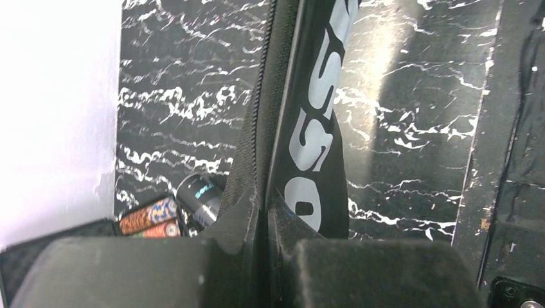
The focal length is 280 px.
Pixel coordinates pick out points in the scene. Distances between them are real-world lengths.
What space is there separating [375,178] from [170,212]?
378mm

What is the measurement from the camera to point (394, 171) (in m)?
0.369

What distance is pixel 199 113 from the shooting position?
0.536 m

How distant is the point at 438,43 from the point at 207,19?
383mm

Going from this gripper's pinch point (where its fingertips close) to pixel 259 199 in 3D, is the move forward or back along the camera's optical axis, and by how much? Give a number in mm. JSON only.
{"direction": "back", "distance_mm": 36}

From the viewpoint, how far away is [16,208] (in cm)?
53.8

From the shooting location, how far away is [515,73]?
0.305 meters

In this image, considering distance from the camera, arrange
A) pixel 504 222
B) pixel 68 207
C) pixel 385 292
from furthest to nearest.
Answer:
pixel 68 207
pixel 504 222
pixel 385 292

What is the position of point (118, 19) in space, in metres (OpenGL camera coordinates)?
(-0.346, 0.321, -0.642)

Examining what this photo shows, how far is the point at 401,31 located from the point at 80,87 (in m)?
0.627

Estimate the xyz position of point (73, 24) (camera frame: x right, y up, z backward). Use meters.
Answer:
(-0.400, 0.275, -0.568)

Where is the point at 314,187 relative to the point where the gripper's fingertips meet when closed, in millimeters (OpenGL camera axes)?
(30, 0, -16)

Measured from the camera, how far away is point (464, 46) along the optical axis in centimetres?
32.3

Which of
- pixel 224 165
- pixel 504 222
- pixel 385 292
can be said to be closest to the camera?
pixel 385 292

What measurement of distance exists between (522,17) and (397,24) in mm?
123

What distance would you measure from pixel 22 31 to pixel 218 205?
0.481m

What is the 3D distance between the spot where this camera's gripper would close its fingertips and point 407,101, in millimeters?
290

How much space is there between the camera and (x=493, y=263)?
0.327 m

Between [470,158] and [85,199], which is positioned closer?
[470,158]

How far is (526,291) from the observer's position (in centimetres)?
30.8

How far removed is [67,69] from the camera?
22.53 inches

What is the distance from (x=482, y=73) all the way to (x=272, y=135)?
0.332 metres

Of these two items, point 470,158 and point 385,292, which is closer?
point 385,292

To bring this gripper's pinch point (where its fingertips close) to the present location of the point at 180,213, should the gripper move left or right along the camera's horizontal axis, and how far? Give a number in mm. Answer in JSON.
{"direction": "left", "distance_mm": 161}

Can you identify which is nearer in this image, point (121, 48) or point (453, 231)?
point (453, 231)

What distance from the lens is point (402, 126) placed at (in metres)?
0.361

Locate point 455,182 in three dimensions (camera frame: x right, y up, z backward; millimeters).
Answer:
(229, -31, -336)
